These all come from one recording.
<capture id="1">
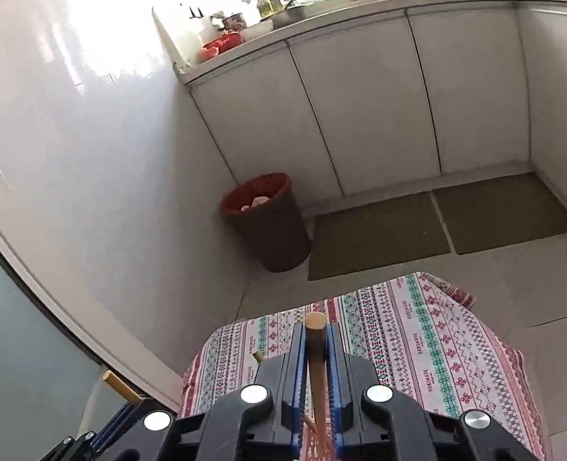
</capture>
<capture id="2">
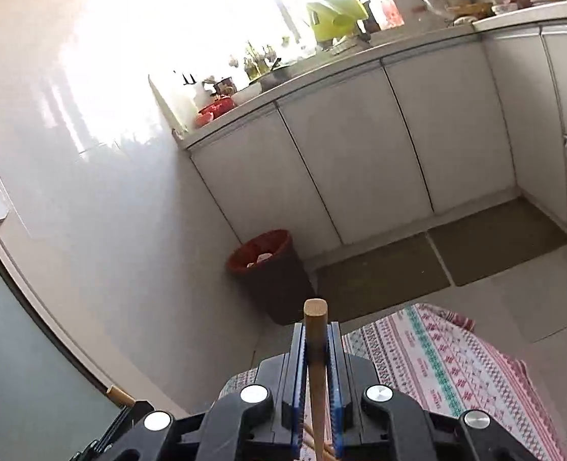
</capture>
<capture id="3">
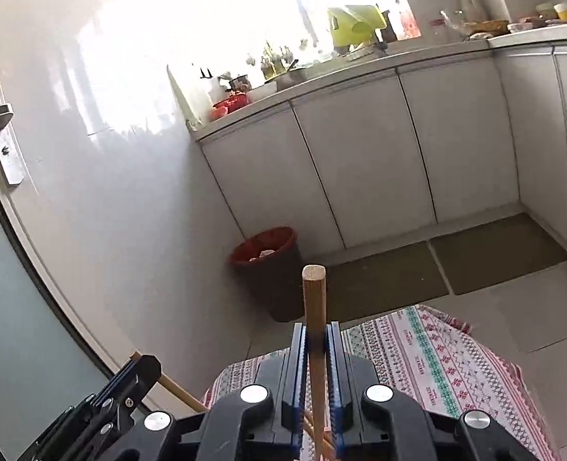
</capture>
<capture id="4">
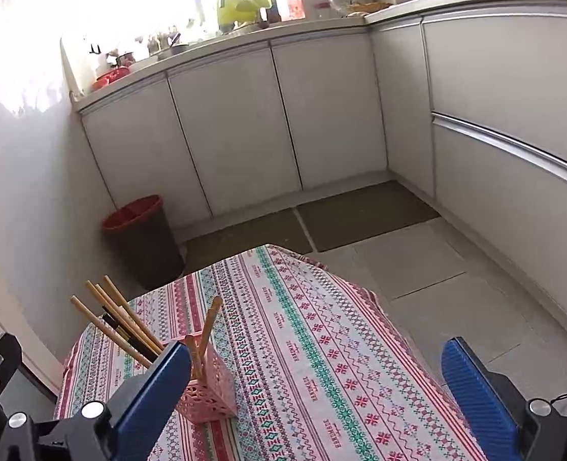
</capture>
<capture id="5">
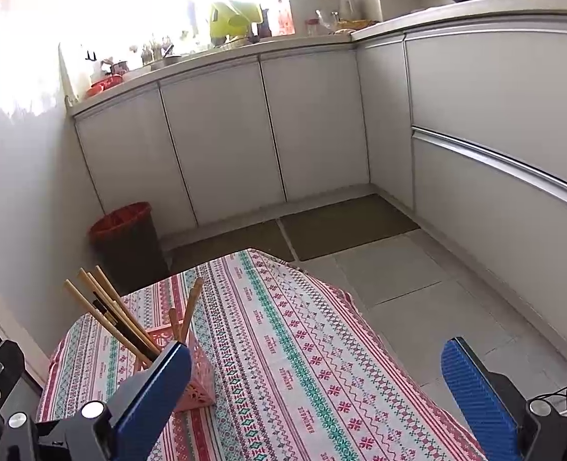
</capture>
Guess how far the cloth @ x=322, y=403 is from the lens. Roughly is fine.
34 cm
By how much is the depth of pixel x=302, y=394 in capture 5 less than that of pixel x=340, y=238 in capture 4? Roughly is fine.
75 cm
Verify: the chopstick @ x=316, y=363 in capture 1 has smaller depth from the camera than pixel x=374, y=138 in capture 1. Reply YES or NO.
YES
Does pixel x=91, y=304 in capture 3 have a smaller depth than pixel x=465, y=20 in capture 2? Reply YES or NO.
YES
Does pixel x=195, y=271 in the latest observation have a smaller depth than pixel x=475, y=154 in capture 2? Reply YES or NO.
YES
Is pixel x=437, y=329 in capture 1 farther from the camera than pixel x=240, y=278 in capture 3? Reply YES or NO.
NO
